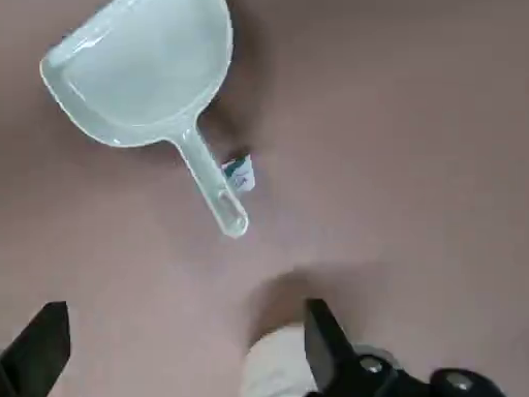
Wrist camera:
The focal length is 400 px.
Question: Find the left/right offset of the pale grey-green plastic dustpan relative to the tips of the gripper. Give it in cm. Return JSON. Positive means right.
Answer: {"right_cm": -8.3}

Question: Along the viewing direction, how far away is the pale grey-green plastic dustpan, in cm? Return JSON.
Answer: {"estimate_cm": 47.6}

